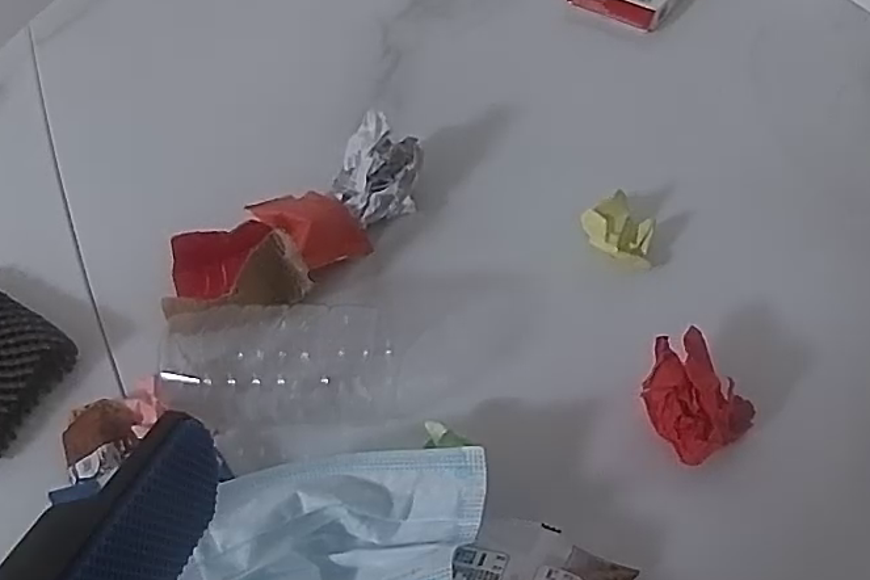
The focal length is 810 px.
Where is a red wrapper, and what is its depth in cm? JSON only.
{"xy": [693, 407], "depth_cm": 39.2}
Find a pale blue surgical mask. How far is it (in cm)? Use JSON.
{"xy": [322, 550], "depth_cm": 34.7}
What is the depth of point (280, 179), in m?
0.554
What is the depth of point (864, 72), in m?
0.671
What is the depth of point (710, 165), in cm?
57.6
